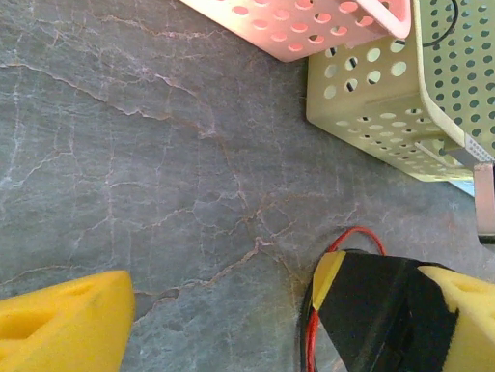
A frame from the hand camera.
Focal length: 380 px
Question: If a printed copy of the photo were rotated by 180 degrees twice, where would the label near (473, 149) be, left or right?
Answer: right

Question: Is the gripper's left side, from the camera's view, the side facing the label near (473, 149)?
Answer: no

